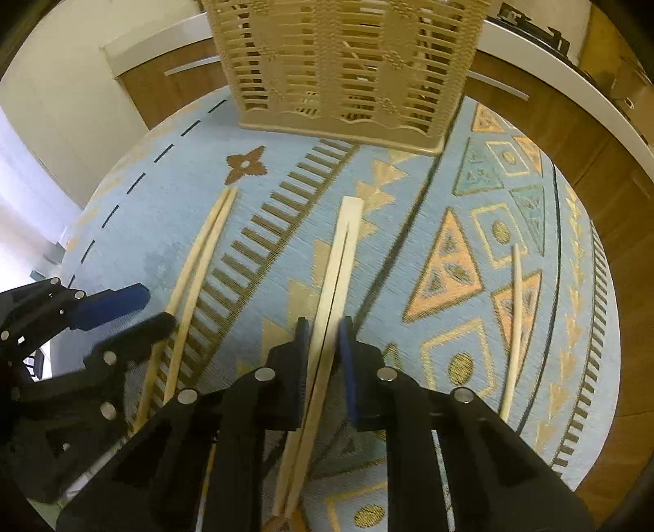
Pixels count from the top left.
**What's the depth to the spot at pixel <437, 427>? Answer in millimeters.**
Estimated at 64mm.

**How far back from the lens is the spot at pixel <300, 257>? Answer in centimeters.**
The depth is 14.7cm.

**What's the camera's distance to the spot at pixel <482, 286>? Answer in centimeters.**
Close to 13.6cm.

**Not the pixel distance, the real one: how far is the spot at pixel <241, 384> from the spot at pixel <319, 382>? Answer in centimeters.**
Estimated: 5.5cm.

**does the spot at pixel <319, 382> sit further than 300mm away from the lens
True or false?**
false

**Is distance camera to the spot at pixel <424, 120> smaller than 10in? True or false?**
true

